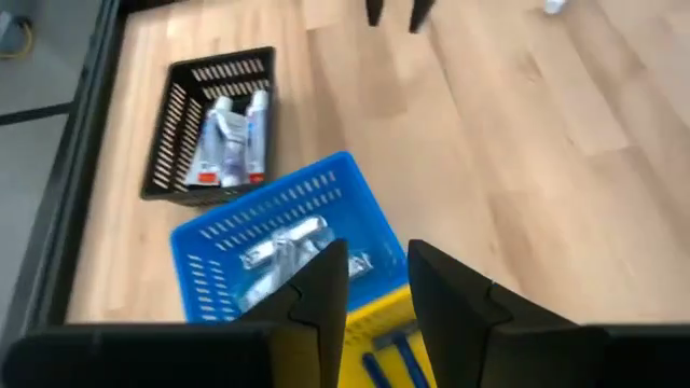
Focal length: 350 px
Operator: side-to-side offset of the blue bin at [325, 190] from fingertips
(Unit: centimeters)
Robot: It's 3.0 cm left.
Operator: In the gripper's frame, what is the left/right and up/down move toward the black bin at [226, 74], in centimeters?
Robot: The gripper should go 13.6 cm left and 5.2 cm up.
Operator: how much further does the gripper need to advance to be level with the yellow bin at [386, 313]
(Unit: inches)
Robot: About 3.7 in.
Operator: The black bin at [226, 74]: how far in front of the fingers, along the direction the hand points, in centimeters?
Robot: About 28.4 cm along the axis.
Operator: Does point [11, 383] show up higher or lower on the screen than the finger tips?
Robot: In the picture, point [11, 383] appears lower than the finger tips.
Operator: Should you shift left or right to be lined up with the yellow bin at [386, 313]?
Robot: Going by the photo, right.
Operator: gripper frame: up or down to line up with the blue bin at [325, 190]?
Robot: In the end effector's frame, the vertical direction toward the blue bin at [325, 190] is down.
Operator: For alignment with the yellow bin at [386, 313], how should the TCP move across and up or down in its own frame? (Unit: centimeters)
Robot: You'd move 1.5 cm right and 9.5 cm down.
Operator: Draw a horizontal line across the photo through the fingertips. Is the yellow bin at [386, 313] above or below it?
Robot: In the photo, the yellow bin at [386, 313] is below the fingertips.
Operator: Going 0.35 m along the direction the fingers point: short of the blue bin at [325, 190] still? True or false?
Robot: false
